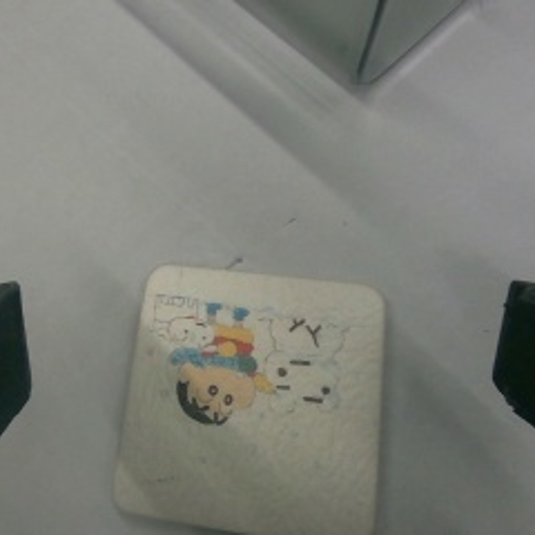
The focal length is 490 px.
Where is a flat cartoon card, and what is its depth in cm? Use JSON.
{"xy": [253, 406], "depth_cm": 11.3}
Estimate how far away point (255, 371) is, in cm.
11.6
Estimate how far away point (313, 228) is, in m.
0.128
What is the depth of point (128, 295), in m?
0.128
